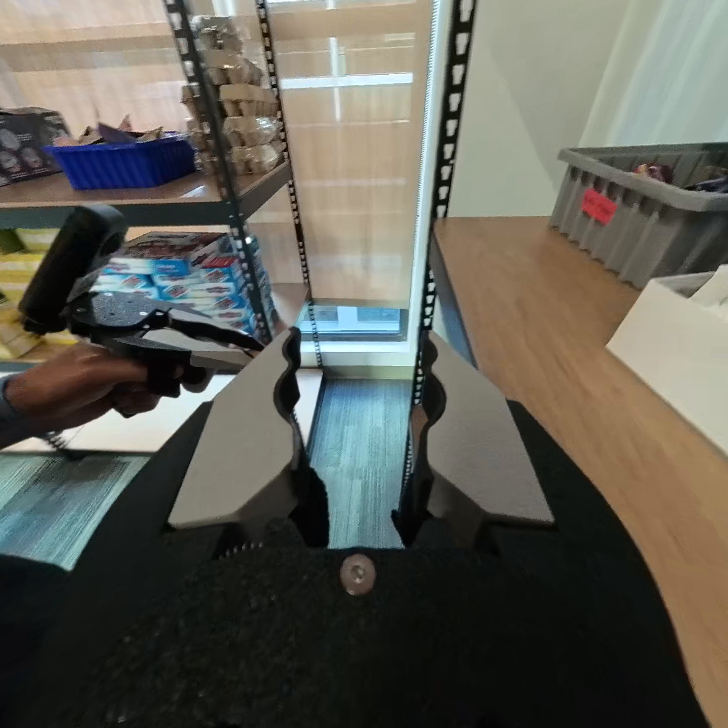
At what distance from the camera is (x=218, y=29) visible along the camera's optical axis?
830 millimetres

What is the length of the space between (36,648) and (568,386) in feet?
1.27

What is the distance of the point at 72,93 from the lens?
1.09 meters

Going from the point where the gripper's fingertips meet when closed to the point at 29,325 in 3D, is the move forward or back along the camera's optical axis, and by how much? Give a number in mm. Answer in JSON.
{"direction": "forward", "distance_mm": 104}

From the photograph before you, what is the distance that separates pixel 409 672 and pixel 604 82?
1529mm

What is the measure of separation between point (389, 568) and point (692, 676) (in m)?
0.18

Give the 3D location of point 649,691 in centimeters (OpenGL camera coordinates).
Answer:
(3.8, -4.4, -4.1)

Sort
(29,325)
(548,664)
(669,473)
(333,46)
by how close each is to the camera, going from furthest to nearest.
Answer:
(333,46), (29,325), (669,473), (548,664)

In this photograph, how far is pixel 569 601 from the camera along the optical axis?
0.05m

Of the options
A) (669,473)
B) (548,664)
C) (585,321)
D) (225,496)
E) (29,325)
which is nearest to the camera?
(548,664)

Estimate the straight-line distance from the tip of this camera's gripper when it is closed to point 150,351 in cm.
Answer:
20.7

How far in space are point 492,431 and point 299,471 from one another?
0.168ft

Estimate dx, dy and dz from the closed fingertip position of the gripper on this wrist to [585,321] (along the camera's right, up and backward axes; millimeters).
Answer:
(225, 28, -157)

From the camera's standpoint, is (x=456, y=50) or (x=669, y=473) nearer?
(x=669, y=473)

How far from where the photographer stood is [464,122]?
1086mm

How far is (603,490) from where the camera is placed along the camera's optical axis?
0.599 ft

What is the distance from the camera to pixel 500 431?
0.08m

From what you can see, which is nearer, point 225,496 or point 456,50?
point 225,496

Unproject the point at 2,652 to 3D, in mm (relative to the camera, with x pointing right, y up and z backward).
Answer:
(-199, -159, -168)

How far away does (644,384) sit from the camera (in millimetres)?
244

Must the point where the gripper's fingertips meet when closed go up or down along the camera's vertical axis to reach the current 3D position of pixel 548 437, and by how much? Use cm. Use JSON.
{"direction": "down", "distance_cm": 3.4}

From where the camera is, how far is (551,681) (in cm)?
3.9

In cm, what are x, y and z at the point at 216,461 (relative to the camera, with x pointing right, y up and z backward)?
(-3.5, -2.3, -7.3)

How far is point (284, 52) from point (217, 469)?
4.740 feet

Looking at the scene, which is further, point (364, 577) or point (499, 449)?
point (499, 449)

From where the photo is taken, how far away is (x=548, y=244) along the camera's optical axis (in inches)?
18.02

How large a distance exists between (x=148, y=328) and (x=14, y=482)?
2.04 meters
